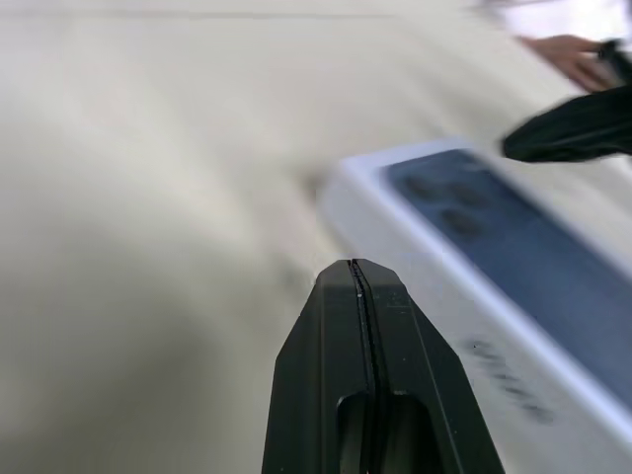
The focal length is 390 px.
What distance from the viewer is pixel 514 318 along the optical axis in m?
0.102

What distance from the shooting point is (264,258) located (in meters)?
0.118

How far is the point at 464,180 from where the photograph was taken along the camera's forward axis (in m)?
0.148

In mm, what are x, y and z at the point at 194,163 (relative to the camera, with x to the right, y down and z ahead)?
(-40, -25, 129)

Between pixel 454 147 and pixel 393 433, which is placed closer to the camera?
pixel 393 433

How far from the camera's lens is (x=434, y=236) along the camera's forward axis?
0.116m

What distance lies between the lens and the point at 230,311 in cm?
10.3

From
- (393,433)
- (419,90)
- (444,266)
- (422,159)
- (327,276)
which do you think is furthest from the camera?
(419,90)

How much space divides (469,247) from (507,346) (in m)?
0.031

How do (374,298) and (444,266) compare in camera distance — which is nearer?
(374,298)

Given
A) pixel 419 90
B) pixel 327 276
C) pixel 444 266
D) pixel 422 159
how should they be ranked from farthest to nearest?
pixel 419 90 → pixel 422 159 → pixel 444 266 → pixel 327 276

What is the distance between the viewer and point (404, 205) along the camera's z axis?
0.398ft

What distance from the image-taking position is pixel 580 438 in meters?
0.094

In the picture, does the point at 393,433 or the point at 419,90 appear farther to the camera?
the point at 419,90

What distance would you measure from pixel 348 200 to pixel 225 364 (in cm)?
6.4

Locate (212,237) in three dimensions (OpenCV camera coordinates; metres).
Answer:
(-0.030, 0.000, 0.115)

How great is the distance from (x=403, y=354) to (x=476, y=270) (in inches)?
2.30

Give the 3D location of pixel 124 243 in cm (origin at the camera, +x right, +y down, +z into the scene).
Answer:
(-5.1, 0.1, 10.3)

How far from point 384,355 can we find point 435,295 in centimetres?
5.3

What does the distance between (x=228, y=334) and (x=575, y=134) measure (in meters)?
0.186

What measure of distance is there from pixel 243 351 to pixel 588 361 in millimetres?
88

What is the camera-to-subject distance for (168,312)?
97 millimetres

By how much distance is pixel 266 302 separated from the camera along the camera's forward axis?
0.109 m
